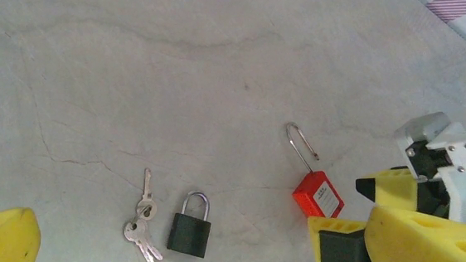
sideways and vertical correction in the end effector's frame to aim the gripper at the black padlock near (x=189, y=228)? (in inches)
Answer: left by 0.3 in, down by 5.2 in
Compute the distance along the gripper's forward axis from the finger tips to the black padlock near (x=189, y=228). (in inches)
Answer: 4.8 in
